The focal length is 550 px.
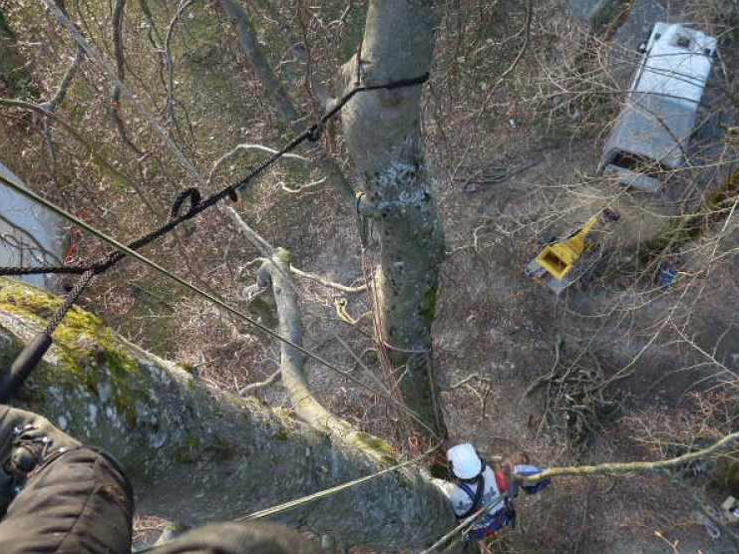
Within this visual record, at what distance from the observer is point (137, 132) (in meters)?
6.70

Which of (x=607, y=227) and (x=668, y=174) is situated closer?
(x=668, y=174)

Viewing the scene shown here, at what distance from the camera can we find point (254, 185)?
6.89 m

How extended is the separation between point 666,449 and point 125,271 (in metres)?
6.09

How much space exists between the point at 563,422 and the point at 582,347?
847 millimetres

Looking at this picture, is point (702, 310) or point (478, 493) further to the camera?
point (702, 310)

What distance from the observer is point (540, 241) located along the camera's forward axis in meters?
6.18

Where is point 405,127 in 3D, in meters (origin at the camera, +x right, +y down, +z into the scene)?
(0.17, -0.69, 2.52)

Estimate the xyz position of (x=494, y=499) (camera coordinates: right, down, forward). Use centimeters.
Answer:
(77, 138, 341)

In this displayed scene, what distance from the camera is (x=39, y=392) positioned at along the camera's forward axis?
1.12 m

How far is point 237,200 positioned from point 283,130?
16.1 feet

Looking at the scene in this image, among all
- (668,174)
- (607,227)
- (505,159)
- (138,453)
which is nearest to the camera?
(138,453)

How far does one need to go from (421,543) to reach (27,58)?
7469 mm

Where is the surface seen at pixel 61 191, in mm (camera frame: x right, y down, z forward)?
(-3290, -910, 5839)

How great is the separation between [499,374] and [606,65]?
326cm

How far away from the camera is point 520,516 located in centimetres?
515

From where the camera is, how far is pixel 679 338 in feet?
18.5

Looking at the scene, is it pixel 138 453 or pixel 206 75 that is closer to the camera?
pixel 138 453

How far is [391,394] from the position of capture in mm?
3839

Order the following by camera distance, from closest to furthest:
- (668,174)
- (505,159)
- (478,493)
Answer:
(478,493)
(668,174)
(505,159)

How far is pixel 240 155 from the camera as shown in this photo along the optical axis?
23.1 feet

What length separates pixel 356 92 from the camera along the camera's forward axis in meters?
2.36

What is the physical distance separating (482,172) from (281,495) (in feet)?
18.3
